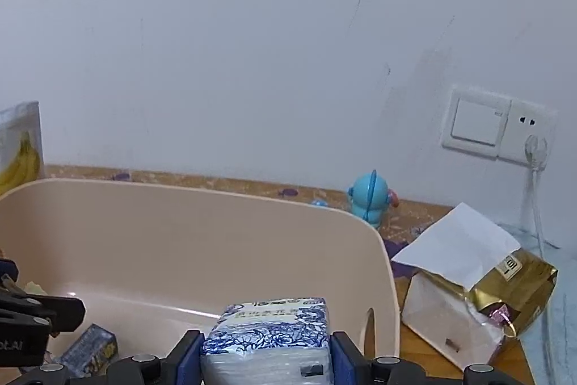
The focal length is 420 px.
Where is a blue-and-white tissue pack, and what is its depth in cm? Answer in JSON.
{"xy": [269, 345], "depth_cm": 12.4}
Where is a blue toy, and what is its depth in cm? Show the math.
Position in the image: (371, 195)
Endpoints: (352, 184), (388, 208)
Size in pixels = sqrt((388 - 352)^2 + (208 - 184)^2) = 43 px
Actual size: about 5.3 cm
Distance from the camera = focal length * actual size / size in pixels = 420 * 5.3 / 43 = 51.8 cm
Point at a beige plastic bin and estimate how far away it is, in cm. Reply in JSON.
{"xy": [181, 209], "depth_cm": 32.2}
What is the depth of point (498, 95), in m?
0.489
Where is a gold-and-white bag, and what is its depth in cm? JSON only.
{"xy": [476, 294], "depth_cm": 31.2}
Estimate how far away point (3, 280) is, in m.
0.226
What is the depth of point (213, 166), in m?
0.610
